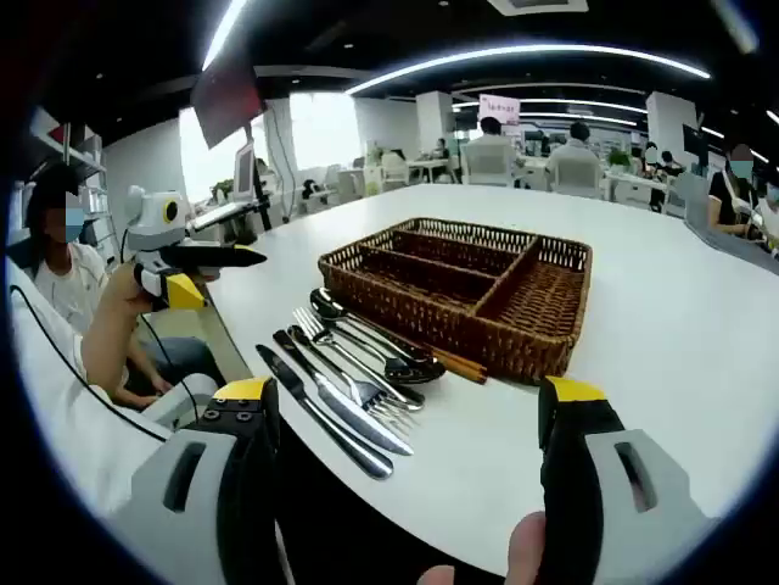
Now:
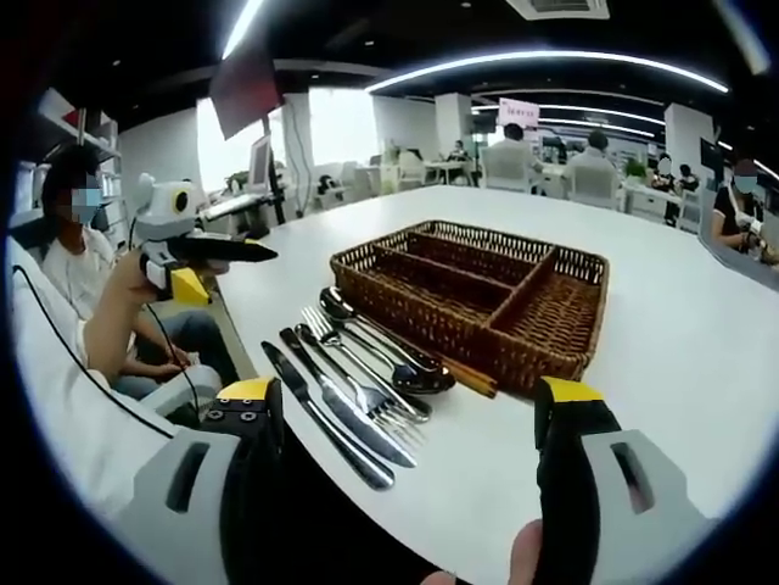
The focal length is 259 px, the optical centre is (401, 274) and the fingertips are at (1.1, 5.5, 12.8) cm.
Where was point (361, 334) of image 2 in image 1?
[352, 332]
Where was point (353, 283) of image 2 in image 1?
[341, 283]
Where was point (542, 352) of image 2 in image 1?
[527, 336]
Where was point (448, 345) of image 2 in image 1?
[436, 336]
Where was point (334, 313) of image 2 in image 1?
[324, 313]
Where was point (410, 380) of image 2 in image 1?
[401, 372]
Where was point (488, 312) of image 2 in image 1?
[474, 302]
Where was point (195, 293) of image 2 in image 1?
[191, 296]
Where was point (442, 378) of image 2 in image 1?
[432, 367]
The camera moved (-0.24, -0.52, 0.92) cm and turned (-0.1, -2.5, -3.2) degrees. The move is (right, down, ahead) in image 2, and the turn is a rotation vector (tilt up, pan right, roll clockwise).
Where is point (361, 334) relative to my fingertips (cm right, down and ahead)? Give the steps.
In image 1: (352, 332)
Lens distortion: small
Without the rotation = (352, 332) rotated by (0.1, 2.5, 3.2) degrees = (361, 329)
Parallax in y = 329 − 334 = -5 px, too small to triangulate
Estimated depth ≈ 29.3 cm
Right of the camera ≈ -4.8 cm
Down from the camera ≈ 7.0 cm
Offset = (right, down, depth) − fingertips = (-4.8, 7.0, 29.3) − (1.1, 5.5, 12.8) = (-5.9, 1.5, 16.5) cm
Between the fingers? no
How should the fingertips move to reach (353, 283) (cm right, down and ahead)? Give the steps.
In image 1: (341, 283)
Lens distortion: small
Without the rotation = (341, 283) rotated by (0.1, 2.5, 3.2) degrees = (352, 279)
Parallax in y = 279 − 283 = -4 px, too small to triangulate
Estimated depth ≈ 33.4 cm
Right of the camera = (x − centre x) × depth / focal length = (353 − 401) × 33.4 / 259 = -6.2 cm
Down from the camera = (y − centre y) × depth / focal length = (283 − 274) × 33.4 / 259 = 1.2 cm
Offset = (right, down, depth) − fingertips = (-6.2, 1.2, 33.4) − (1.1, 5.5, 12.8) = (-7.3, -4.3, 20.6) cm
Between the fingers? no
